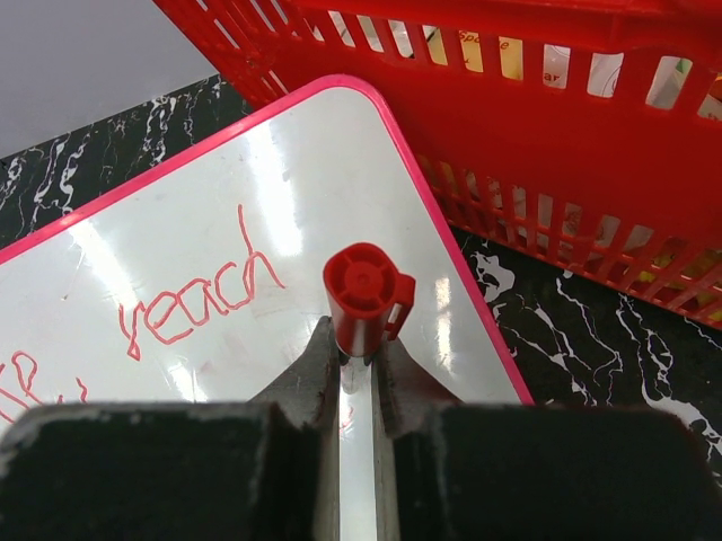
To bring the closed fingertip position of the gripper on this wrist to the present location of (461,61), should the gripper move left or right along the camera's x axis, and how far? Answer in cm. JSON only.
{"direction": "right", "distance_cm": 3.9}

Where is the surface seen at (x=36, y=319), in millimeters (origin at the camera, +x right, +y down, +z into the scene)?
(-171, 23, 227)

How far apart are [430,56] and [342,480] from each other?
20.5 cm

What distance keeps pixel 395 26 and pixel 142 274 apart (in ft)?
0.545

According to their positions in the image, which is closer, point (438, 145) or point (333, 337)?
point (333, 337)

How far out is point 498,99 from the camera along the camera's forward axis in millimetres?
180

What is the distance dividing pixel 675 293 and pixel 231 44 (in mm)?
297

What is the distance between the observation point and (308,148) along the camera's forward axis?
0.209 m

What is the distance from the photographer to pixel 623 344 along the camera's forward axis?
28.5 centimetres

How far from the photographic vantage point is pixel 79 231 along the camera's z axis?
0.723 feet

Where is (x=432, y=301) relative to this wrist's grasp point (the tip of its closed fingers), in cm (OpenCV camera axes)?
(3.4, -0.7, 6.6)

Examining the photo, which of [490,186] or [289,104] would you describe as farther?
[490,186]

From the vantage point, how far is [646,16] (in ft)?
0.348

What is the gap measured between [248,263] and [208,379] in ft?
0.211

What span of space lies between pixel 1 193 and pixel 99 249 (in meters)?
0.516

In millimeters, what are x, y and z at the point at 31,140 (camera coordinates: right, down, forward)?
(-463, -187, 604)

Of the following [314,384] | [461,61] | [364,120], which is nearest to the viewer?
[314,384]

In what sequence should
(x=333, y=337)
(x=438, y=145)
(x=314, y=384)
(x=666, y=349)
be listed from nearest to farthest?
(x=314, y=384)
(x=333, y=337)
(x=438, y=145)
(x=666, y=349)

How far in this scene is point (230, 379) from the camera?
0.741 feet

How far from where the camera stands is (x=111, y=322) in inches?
8.88

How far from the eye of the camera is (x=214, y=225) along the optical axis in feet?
0.712

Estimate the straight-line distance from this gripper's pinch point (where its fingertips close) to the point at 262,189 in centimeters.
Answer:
10.0

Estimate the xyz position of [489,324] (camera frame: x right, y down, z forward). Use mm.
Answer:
(62, 24, 220)

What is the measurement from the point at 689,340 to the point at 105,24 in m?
0.620

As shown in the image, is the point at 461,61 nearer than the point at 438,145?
Yes

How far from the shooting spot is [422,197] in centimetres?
21.1

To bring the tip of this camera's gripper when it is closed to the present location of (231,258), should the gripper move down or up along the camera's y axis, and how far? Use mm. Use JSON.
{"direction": "up", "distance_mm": 28}
